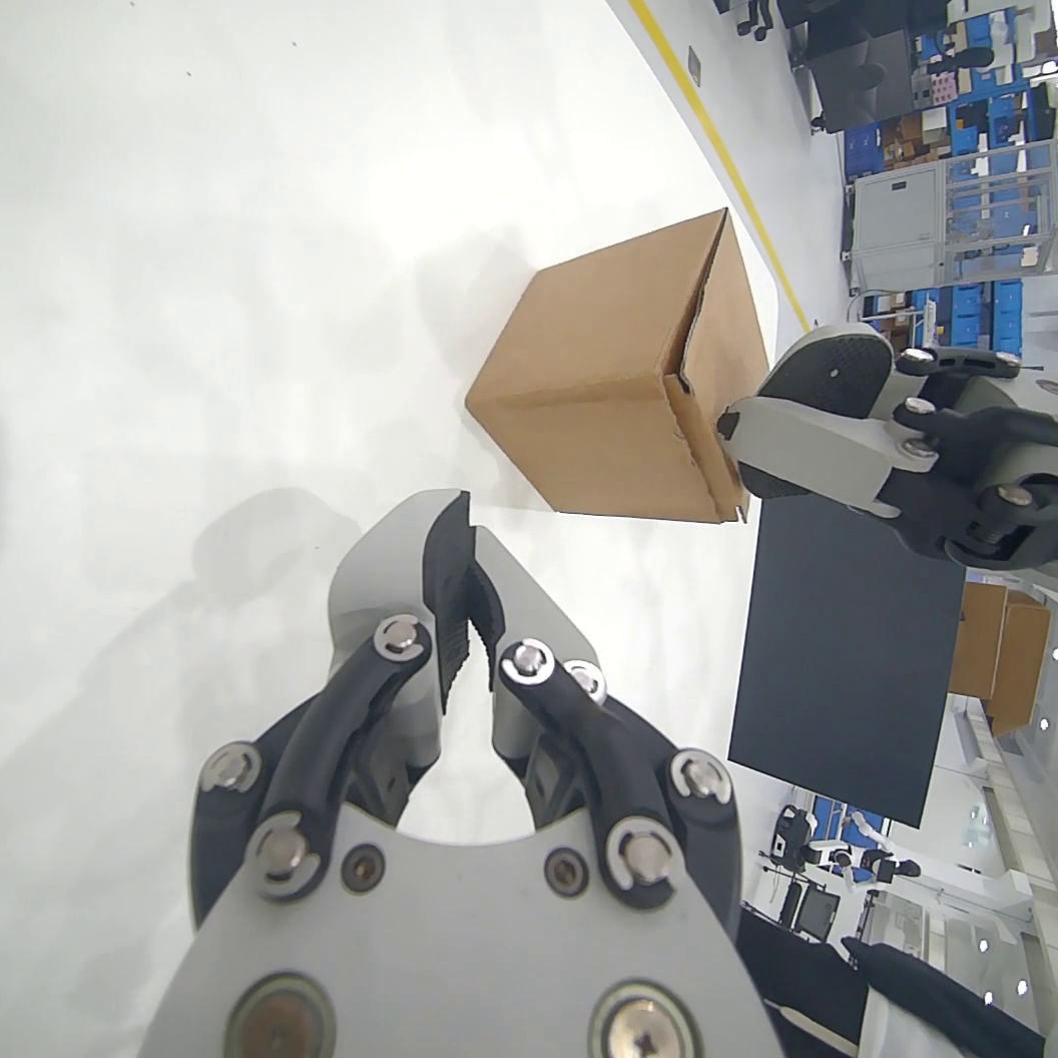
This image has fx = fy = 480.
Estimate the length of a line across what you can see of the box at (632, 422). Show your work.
Actual size ≈ 11.3 cm
Edge pixels: (581, 256), (662, 518)
Size in the image = √((662 - 581)² + (518 - 256)²) = 274 px
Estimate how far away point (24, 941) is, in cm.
9.9
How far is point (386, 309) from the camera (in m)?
0.159
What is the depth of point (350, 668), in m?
0.075
